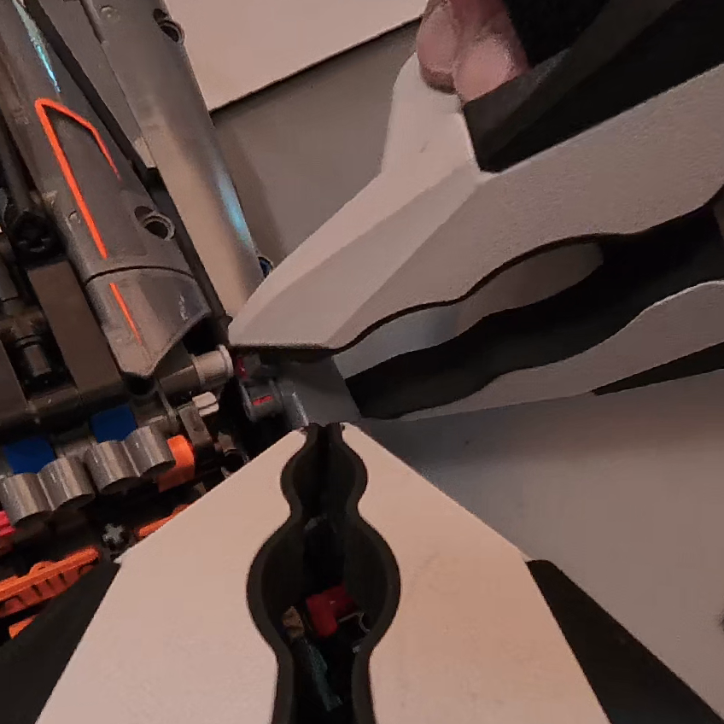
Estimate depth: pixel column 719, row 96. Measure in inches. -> The camera is 4.3 in from pixel column 719, row 96.
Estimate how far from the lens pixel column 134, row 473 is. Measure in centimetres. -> Close to 12.5 cm.
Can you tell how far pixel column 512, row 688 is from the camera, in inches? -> I'd say 2.8 in.
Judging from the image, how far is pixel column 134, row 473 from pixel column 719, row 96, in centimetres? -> ~10.9 cm
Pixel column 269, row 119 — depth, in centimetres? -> Approximately 25.5 cm.
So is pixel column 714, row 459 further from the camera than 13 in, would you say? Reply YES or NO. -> NO
